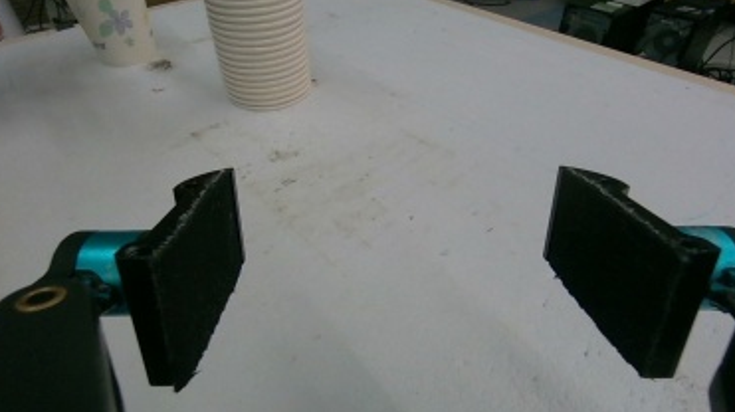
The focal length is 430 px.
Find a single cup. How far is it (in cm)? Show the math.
Position in the image: (117, 20)
Edge pixels: (84, 27), (147, 11)
Size in the image = sqrt((147 - 84)^2 + (27 - 11)^2) = 65 px
Actual size: about 5.7 cm
Distance from the camera = focal length * actual size / size in the image = 430 * 5.7 / 65 = 37.7 cm
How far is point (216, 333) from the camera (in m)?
0.196
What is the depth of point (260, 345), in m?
0.191
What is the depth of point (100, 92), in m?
0.378
